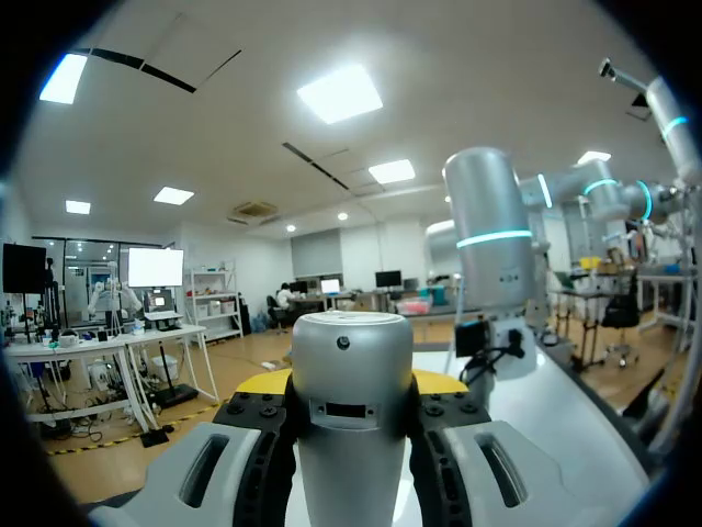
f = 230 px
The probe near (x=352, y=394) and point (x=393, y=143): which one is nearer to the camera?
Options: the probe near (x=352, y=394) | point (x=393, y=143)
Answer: the probe near (x=352, y=394)
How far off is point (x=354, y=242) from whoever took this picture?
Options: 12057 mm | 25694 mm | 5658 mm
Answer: 5658 mm
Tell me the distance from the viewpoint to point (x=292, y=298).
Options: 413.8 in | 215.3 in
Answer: 215.3 in
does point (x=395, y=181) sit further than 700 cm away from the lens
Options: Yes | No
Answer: No
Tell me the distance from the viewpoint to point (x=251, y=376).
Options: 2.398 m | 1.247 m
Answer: 2.398 m
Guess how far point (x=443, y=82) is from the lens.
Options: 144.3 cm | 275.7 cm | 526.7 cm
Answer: 144.3 cm
